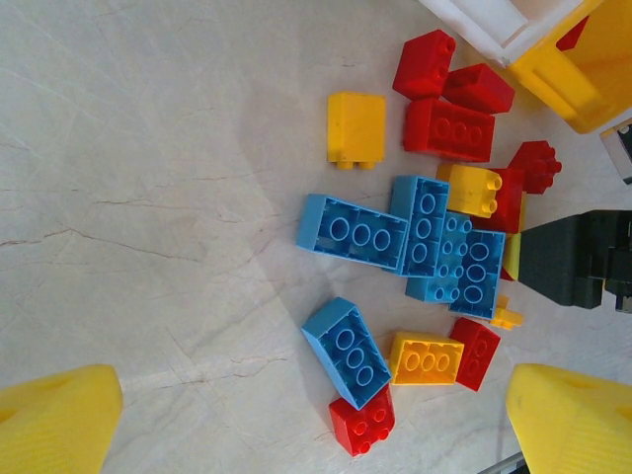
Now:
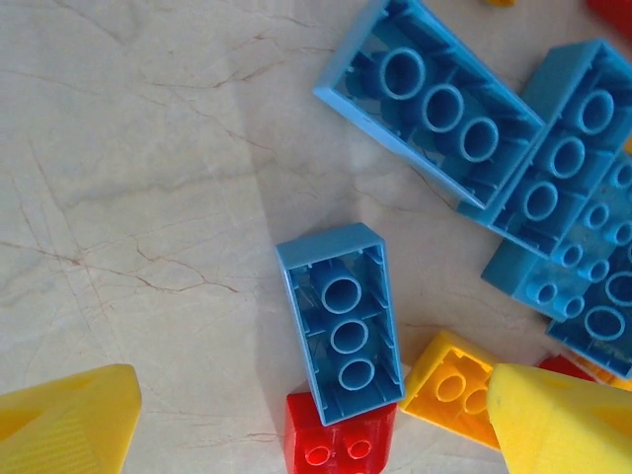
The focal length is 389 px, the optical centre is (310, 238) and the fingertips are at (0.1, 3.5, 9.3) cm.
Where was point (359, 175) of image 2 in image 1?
[327, 272]
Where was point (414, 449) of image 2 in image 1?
[406, 405]
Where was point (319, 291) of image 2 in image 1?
[334, 342]
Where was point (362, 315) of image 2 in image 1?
[356, 344]
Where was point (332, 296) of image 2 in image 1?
[340, 342]
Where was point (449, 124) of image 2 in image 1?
[366, 240]
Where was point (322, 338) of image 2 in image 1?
[340, 364]
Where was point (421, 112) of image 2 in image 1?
[352, 240]
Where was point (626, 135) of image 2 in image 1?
[445, 205]
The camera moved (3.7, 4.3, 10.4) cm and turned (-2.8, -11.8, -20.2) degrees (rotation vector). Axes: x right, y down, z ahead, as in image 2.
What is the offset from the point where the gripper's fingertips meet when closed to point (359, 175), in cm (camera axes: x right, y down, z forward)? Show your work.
Match in image 1: (327, 272)
Lens distortion: small
With the camera's turn undone = (327, 272) rotated by (2.8, 11.8, 20.2) degrees = (397, 272)
Disparity in y = 272 − 175 = 97 px
Pixels from centre = 272 − 238 = 34 px
Depth = (focal length × move down − pixels from centre × move ahead) / disparity = (389 × 4.3 − 34 × 10.4) / 97 = (1672.7 − 353.6) / 97 = 1319.1 / 97 = 13.6 cm
Right of the camera = (x − centre x) × depth / focal length = (359 − 310) × 13.6 / 389 = 1.7 cm
Down from the camera = (y − centre y) × depth / focal length = (175 − 238) × 13.6 / 389 = -2.2 cm
From the fingertips = (right, down, depth) − fingertips = (1.7, -2.2, 13.6) − (0.1, 3.5, 9.3) = (1.6, -5.7, 4.3) cm
Between the fingers? no
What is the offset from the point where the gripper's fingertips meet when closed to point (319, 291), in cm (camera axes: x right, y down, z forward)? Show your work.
Match in image 1: (334, 342)
Lens distortion: small
With the camera's turn undone = (334, 342) rotated by (2.8, 11.8, 20.2) degrees = (379, 340)
Disparity in x = 379 − 319 = 60 px
Pixels from centre = 379 − 310 = 69 px
Depth = (focal length × move right − pixels from centre × move ahead) / disparity = (389 × 3.7 − 69 × 10.4) / 60 = (1439.3 − 717.6) / 60 = 721.7 / 60 = 12.0 cm
Right of the camera = (x − centre x) × depth / focal length = (319 − 310) × 12.0 / 389 = 0.3 cm
Down from the camera = (y − centre y) × depth / focal length = (291 − 238) × 12.0 / 389 = 1.6 cm
From the fingertips = (right, down, depth) − fingertips = (0.3, 1.6, 12.0) − (0.1, 3.5, 9.3) = (0.2, -1.9, 2.7) cm
Between the fingers? no
